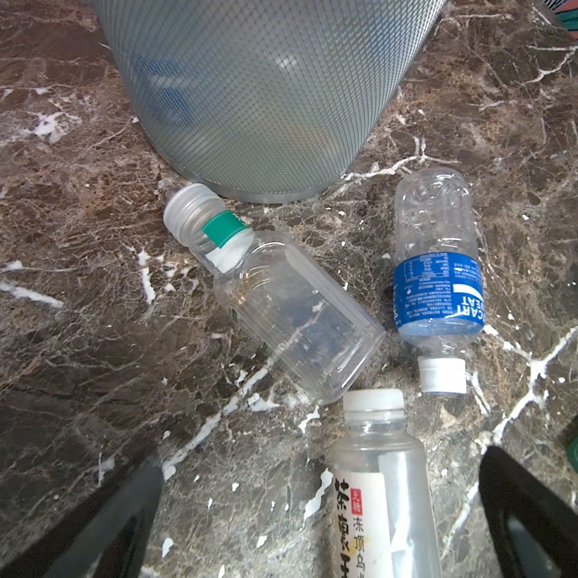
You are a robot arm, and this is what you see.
Prompt: In pixel coordinates, is x of the white-capped bottle near (438,273) minus x of the long bottle near (293,308) negative or positive?
Response: Positive.

Prompt: If the long bottle near (293,308) is nudged a bit to the left in the camera view, does the horizontal gap between it and the white-capped bottle near (438,273) shrink?
Response: No.

